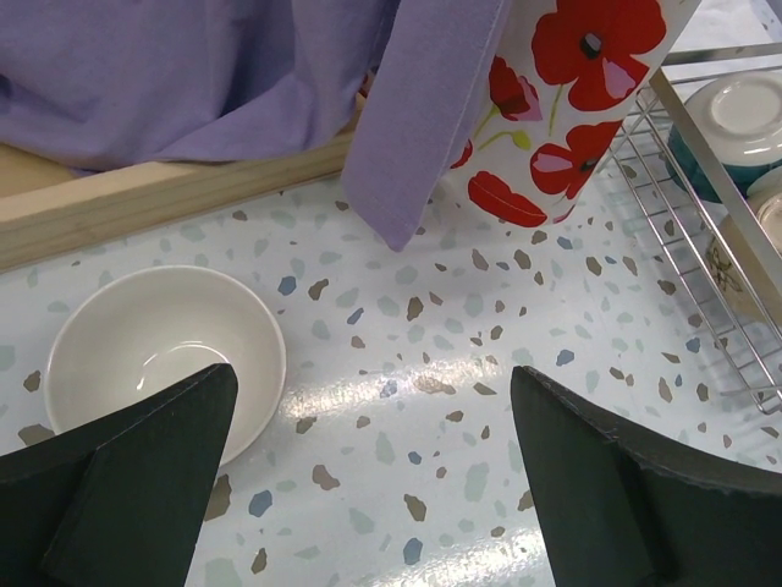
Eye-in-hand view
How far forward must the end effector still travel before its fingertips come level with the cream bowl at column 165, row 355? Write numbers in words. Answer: ten centimetres
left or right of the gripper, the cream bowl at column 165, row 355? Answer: left
